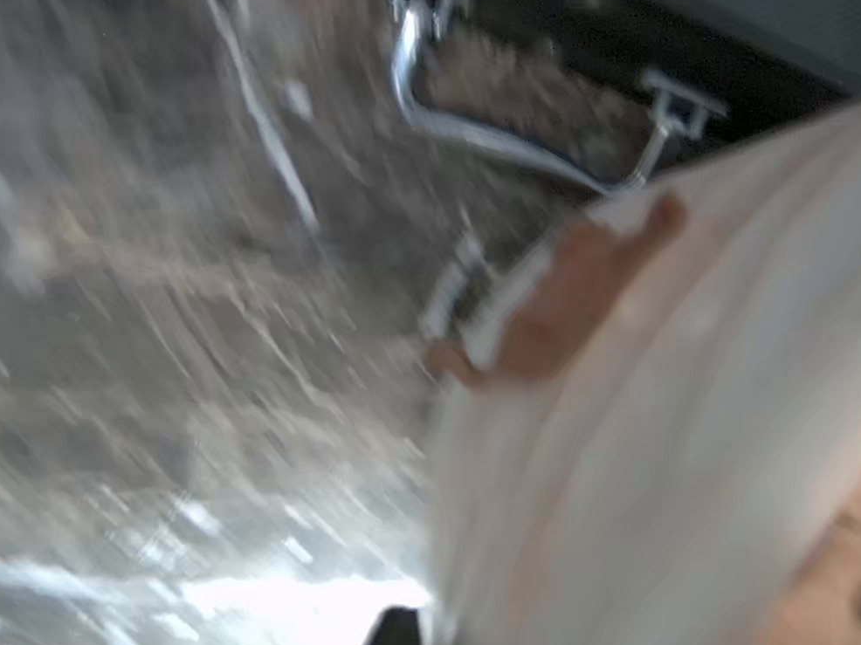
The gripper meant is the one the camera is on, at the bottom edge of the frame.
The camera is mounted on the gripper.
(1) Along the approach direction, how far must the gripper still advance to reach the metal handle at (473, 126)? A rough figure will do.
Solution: 16 cm
